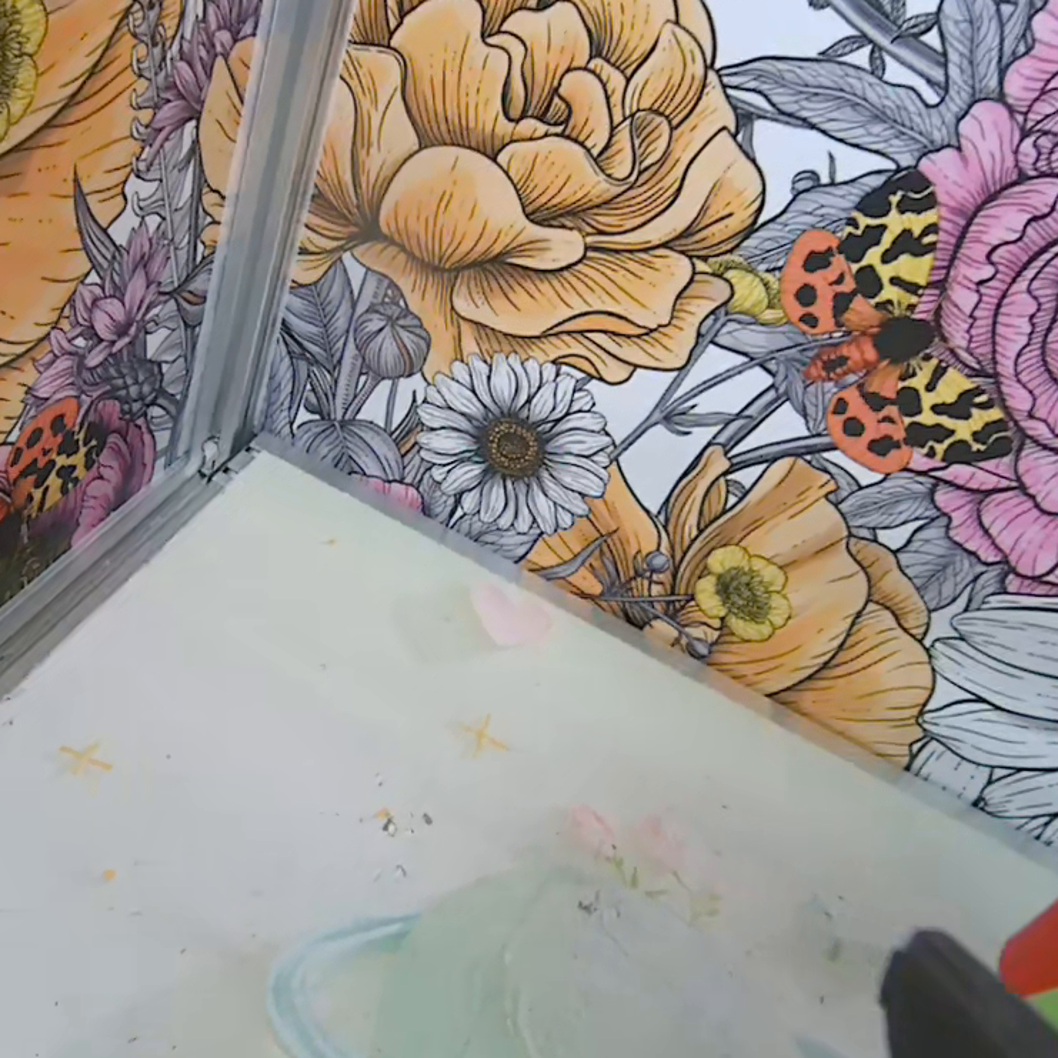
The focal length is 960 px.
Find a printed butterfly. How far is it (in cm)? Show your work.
Location: (908, 417)
Opposite edges: (847, 219), (930, 468)
Size in the image = √((930 - 847)² + (468 - 219)²) = 262 px
Actual size ≈ 13.9 cm
Distance = focal length · actual size / size in the image = 960 · 13.9 / 262 = 50.9 cm
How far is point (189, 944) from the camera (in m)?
0.375
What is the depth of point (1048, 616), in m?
0.543
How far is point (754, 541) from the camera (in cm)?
59.0
